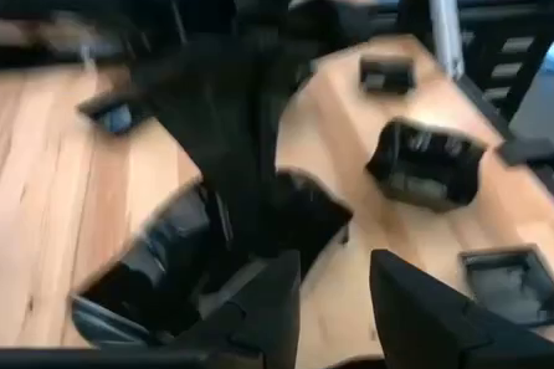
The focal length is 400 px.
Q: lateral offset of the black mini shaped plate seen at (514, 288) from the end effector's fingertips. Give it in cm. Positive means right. +14
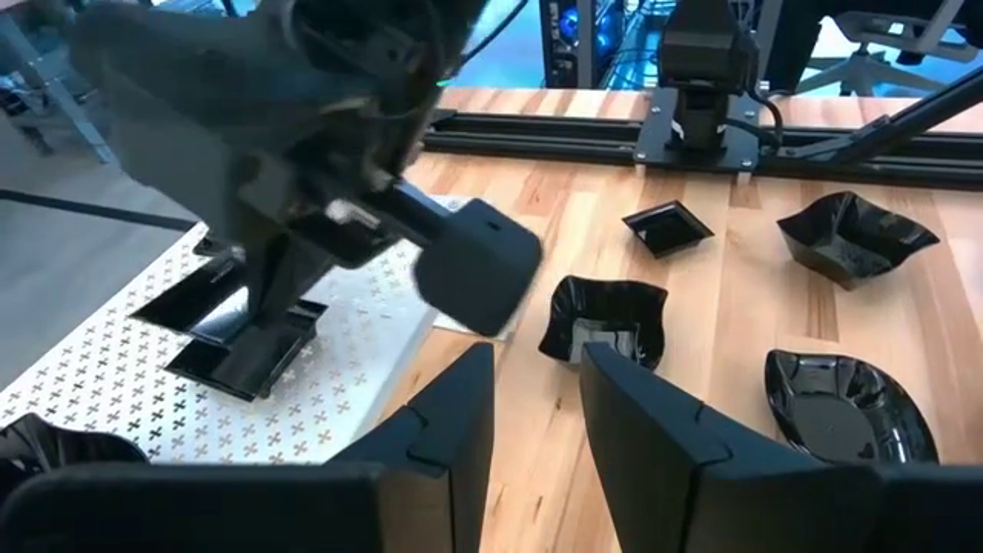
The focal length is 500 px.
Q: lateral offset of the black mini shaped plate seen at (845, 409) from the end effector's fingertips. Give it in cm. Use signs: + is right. +21
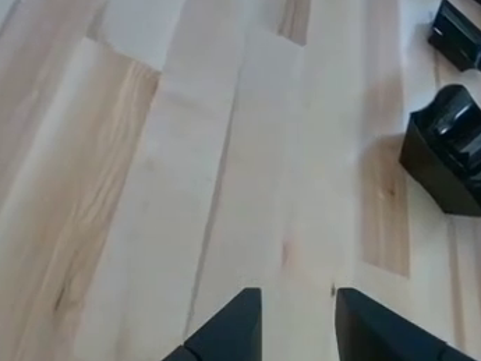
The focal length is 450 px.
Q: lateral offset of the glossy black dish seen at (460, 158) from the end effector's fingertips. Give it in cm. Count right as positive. +13
